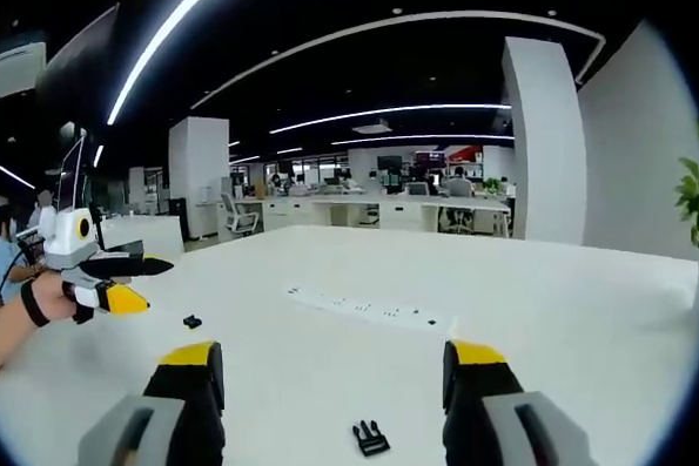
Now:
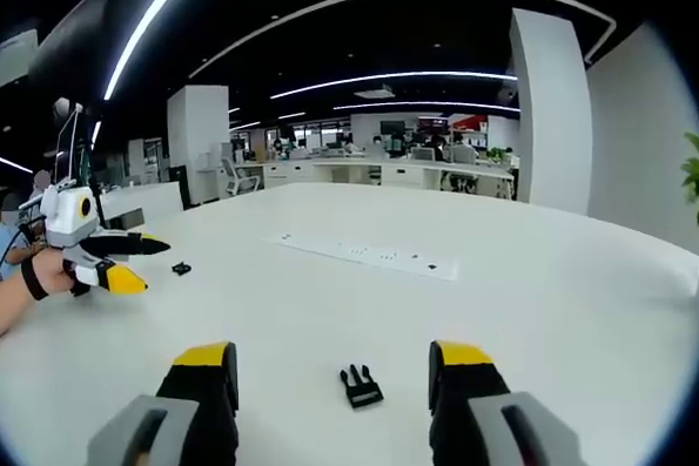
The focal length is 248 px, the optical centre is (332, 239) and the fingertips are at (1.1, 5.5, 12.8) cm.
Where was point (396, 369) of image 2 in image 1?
[401, 422]
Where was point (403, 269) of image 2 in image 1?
[405, 326]
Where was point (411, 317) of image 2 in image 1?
[414, 374]
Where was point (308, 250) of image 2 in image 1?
[314, 306]
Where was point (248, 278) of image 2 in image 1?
[257, 336]
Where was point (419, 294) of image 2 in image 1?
[422, 350]
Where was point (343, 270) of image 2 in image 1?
[348, 328]
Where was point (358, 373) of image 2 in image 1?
[367, 427]
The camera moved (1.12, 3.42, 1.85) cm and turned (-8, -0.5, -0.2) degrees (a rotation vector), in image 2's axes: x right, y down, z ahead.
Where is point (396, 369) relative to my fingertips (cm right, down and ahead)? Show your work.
In image 1: (401, 422)
Lens distortion: too large to triangulate
Estimated depth ≈ 15.2 cm
Right of the camera ≈ 4.5 cm
Down from the camera ≈ 9.1 cm
Offset = (right, down, depth) - fingertips = (4.5, 9.1, 15.2) - (1.1, 5.5, 12.8) = (3.4, 3.6, 2.4) cm
Between the fingers? no
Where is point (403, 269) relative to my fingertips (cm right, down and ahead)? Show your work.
In image 1: (405, 326)
Lens distortion: too large to triangulate
Estimated depth ≈ 30.2 cm
Right of the camera ≈ 8.9 cm
Down from the camera ≈ 3.7 cm
Offset = (right, down, depth) - fingertips = (8.9, 3.7, 30.2) - (1.1, 5.5, 12.8) = (7.8, -1.8, 17.4) cm
Between the fingers? no
